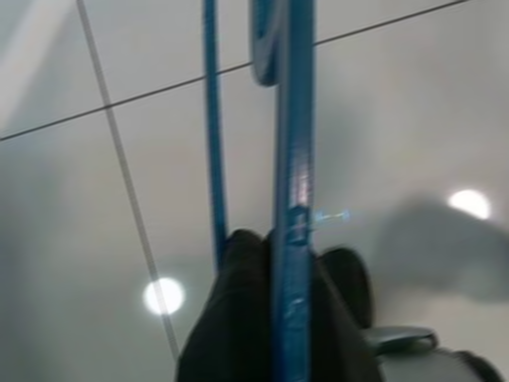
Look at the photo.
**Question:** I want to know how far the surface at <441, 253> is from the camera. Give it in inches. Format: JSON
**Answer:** {"result_in": 25.6}

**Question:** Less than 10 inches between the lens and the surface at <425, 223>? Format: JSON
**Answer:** {"result": false}

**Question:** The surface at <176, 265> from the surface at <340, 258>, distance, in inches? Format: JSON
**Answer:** {"result_in": 9.0}

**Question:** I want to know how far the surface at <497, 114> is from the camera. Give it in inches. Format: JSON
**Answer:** {"result_in": 25.3}

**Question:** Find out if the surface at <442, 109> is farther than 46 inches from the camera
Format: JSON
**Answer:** {"result": false}

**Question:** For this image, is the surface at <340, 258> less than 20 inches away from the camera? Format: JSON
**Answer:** {"result": false}

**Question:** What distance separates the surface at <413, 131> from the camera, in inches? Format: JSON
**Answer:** {"result_in": 25.5}

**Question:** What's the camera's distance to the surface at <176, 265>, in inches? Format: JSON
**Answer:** {"result_in": 26.8}

